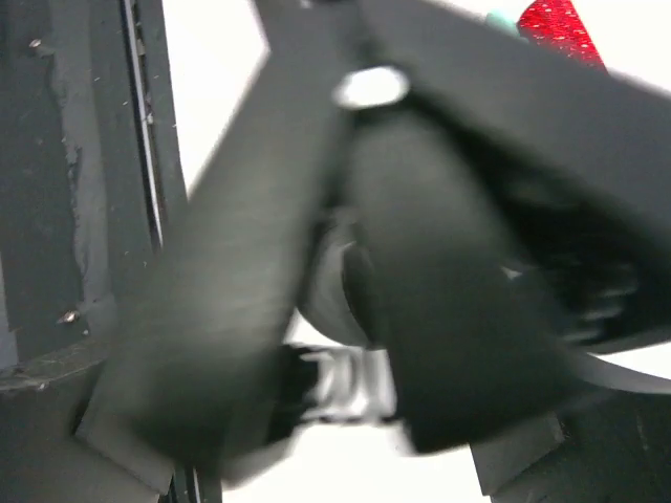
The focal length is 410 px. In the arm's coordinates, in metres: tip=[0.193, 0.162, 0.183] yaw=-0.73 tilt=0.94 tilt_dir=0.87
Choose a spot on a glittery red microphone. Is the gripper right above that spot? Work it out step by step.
Glittery red microphone: pixel (550, 21)
Spot straight below the gripper: (338, 289)
Error right in the image ≈ 0.162 m
Error up in the image ≈ 0.204 m
Image right, in the arm's axes = (cos(yaw), sin(yaw)) = (cos(-0.73), sin(-0.73)) = (0.745, -0.667)
Image up, in the arm's axes = (-sin(yaw), cos(yaw)) = (0.667, 0.745)
Move = error right × image right + error up × image up = 0.162 × (0.745, -0.667) + 0.204 × (0.667, 0.745) = (0.257, 0.044) m
Goal = tip + move = (0.193, 0.162) + (0.257, 0.044) = (0.450, 0.206) m
Length of the move = √(0.257² + 0.044²) = 0.261 m
Lined up (within 0.02 m)? 0.261 ≥ 0.02, so no
